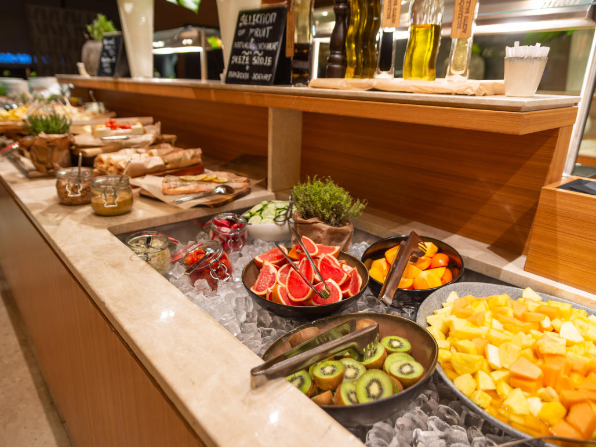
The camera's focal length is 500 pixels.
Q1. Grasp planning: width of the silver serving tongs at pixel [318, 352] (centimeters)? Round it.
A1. 3 cm

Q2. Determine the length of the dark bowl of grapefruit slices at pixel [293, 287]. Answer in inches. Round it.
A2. 10 in

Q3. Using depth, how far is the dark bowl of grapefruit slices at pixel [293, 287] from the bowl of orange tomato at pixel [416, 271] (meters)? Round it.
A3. 0.27 m

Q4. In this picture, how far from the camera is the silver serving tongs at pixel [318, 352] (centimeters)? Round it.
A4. 73 cm

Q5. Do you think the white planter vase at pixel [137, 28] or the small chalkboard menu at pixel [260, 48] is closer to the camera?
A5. The small chalkboard menu

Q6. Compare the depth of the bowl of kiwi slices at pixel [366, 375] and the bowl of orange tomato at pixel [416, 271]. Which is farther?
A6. The bowl of orange tomato

